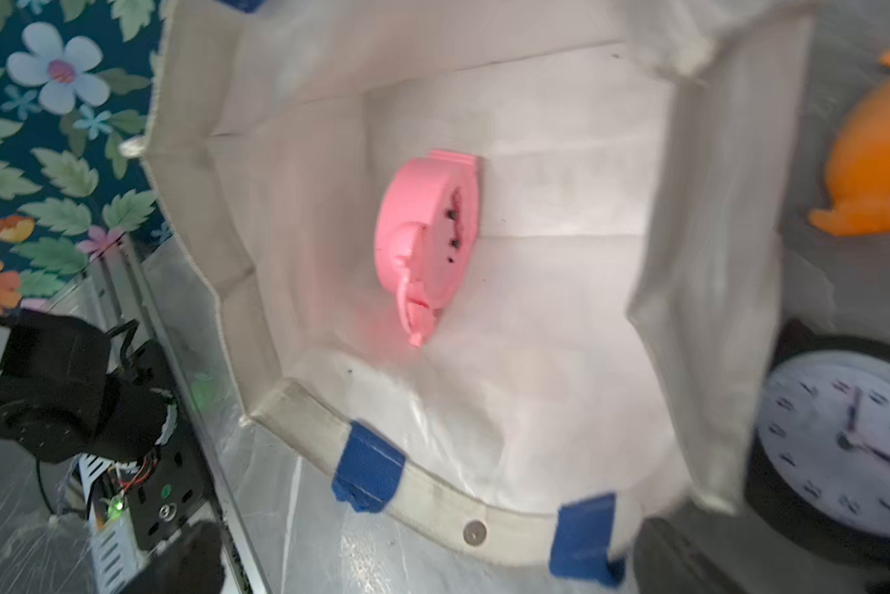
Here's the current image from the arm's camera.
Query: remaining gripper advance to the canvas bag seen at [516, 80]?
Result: 245 millimetres along the approach axis.
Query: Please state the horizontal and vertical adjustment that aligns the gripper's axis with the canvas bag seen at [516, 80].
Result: Go 62 millimetres to the right and 75 millimetres up.
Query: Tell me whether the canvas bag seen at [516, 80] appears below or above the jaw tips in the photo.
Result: In the photo, the canvas bag seen at [516, 80] is above the jaw tips.
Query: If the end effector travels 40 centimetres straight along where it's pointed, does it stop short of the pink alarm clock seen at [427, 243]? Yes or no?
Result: No
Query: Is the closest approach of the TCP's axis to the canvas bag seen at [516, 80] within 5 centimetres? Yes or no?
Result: No
